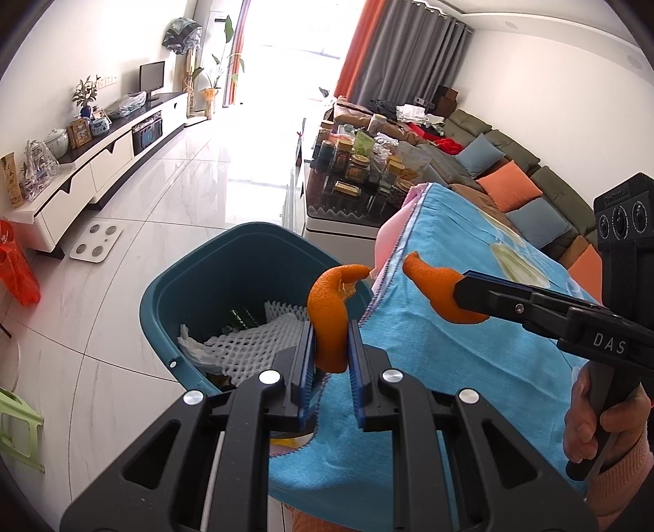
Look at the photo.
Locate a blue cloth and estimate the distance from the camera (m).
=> <449, 351>, 0.16 m
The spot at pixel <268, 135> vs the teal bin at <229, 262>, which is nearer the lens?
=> teal bin at <229, 262>
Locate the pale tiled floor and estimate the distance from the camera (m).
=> <122, 310>, 0.73 m
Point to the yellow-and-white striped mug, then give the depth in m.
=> Yellow-and-white striped mug not visible
